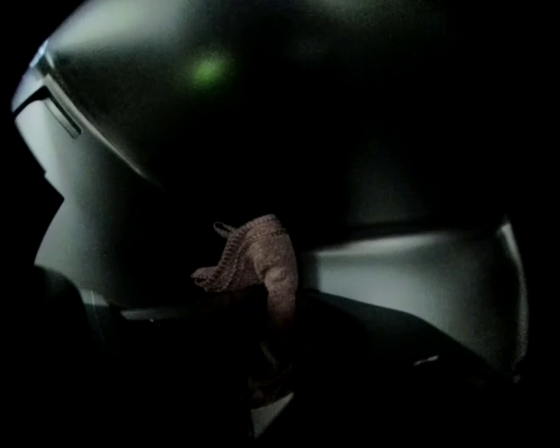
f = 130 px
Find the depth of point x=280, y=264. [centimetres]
Roughly 9.8 centimetres from the viewpoint.

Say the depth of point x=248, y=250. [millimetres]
104 millimetres or so.

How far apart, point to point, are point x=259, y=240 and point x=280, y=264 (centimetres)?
Best guess: 2.5 centimetres.

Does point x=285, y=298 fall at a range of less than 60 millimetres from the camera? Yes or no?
No.

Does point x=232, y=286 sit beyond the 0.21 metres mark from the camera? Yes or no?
No.

